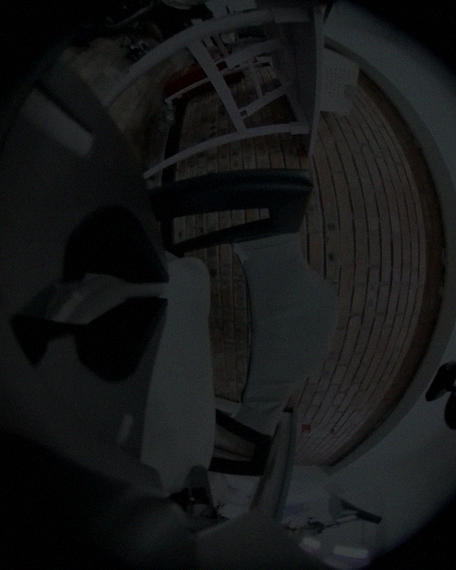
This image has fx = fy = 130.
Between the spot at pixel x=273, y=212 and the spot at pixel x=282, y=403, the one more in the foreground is the spot at pixel x=273, y=212.
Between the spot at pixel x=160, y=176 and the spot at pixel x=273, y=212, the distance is 83.8 centimeters.
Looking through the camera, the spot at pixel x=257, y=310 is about 36.8 centimeters away.
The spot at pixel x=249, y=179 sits 8.0 centimeters from the camera.
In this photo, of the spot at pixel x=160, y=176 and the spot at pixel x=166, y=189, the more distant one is the spot at pixel x=160, y=176.
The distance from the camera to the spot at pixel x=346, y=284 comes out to 40.4 centimeters.
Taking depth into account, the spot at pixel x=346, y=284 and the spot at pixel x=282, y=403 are 45.3 centimeters apart.
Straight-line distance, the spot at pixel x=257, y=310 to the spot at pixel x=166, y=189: 33.8 centimeters.
